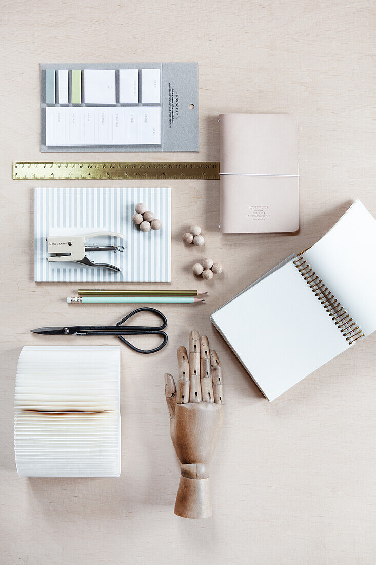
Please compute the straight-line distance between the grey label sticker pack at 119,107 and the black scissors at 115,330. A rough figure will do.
308 mm
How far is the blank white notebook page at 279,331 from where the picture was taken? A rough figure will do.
647 mm
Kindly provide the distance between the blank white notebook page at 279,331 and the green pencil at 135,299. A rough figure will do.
197 mm
